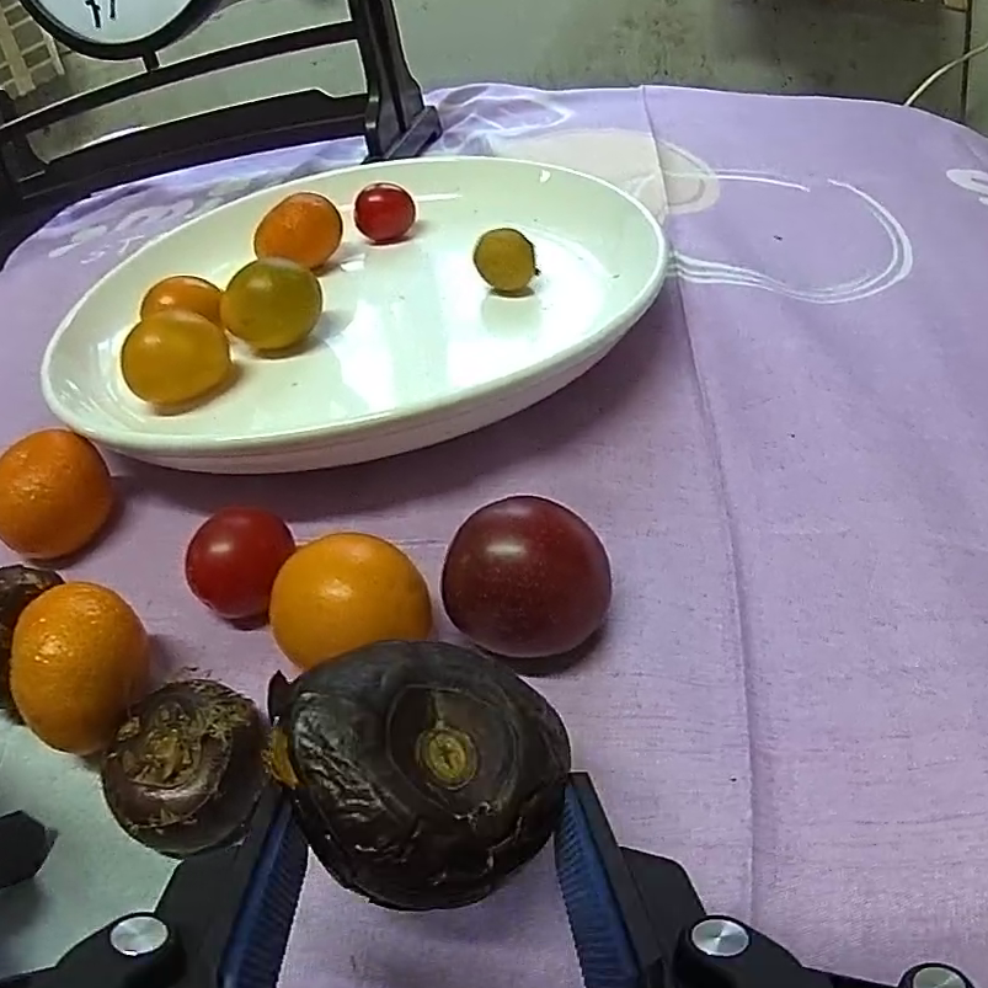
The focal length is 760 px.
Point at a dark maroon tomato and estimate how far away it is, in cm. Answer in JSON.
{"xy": [527, 577], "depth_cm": 16.4}
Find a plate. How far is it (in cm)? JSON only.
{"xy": [417, 354], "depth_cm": 27.1}
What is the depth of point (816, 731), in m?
0.155
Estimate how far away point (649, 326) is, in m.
0.268
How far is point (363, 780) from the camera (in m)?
0.104
